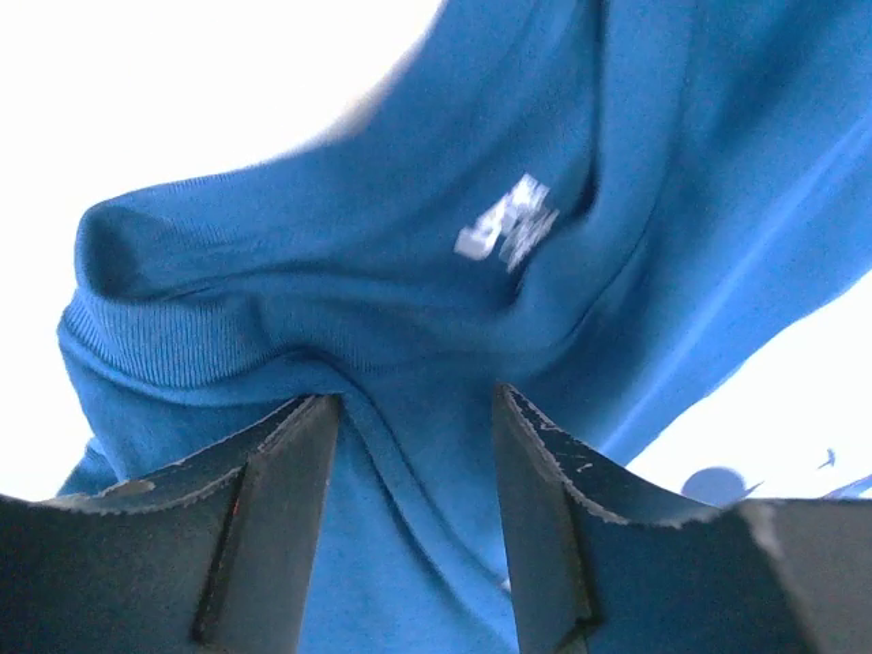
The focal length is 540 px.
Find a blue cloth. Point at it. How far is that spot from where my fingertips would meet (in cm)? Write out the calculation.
Where the fingertips would meet: pixel (412, 394), depth ≈ 14.9 cm
Blue cloth: pixel (695, 135), depth ≈ 12.8 cm
Forward = object depth − fingertip depth = 12.8 − 14.9 = -2.1 cm
Right of the fingertips ≈ 6.9 cm
Down from the fingertips ≈ -6.5 cm
Distance = √(forward² + right² + down²) = √((-2.1)² + 6.9² + (-6.5)²) = 9.7 cm
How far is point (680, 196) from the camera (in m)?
0.13
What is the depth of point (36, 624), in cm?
4.5
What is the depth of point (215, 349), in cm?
13.6
